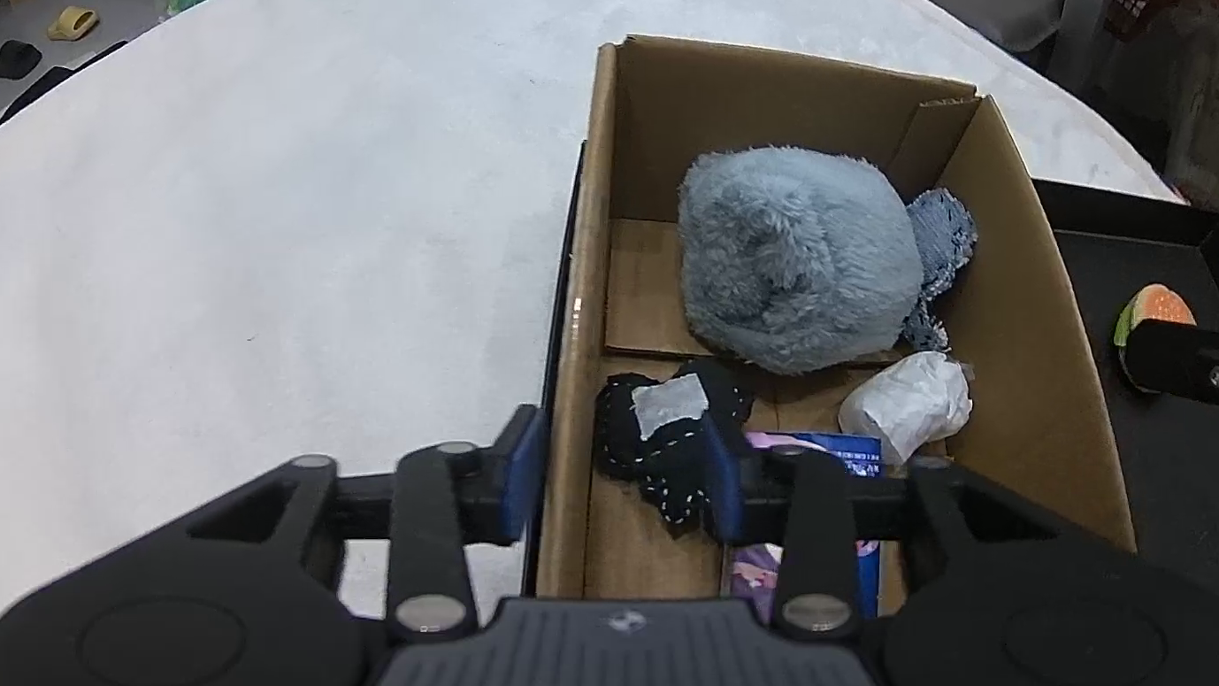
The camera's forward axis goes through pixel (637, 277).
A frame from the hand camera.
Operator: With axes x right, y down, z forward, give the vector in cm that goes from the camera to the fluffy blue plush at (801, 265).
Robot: 5.6, 0.1, 20.2
